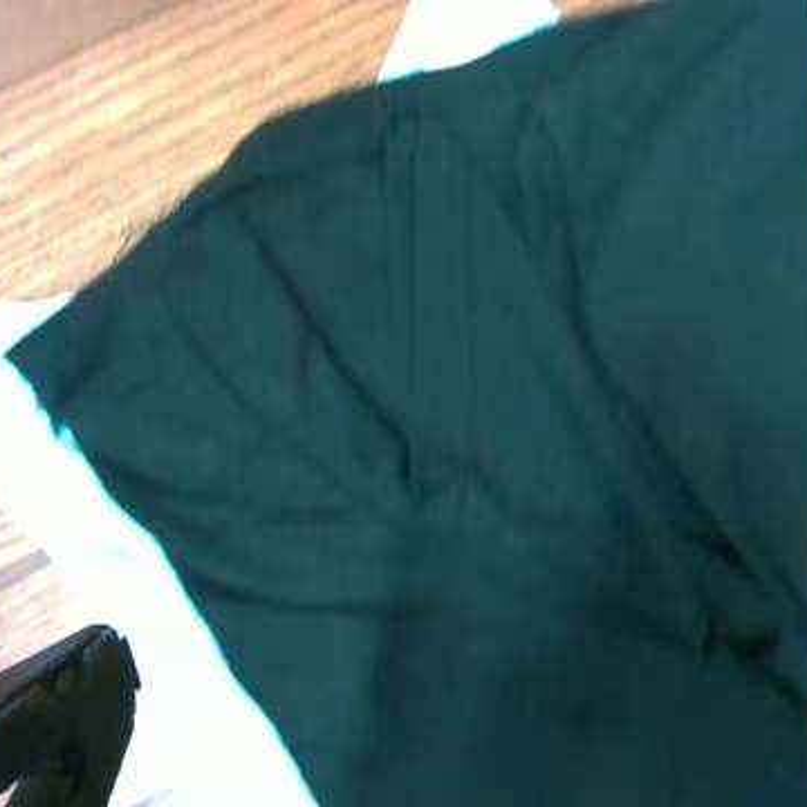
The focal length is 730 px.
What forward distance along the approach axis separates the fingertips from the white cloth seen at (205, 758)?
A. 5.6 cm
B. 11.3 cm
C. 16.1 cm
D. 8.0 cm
D
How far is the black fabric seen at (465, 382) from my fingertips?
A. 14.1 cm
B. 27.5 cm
A
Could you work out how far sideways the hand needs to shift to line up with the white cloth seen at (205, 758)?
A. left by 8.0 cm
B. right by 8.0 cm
A
